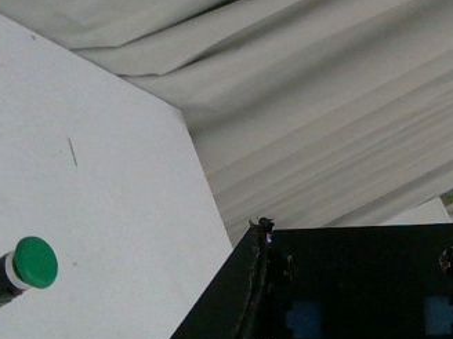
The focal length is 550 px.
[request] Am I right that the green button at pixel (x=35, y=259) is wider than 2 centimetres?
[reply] yes
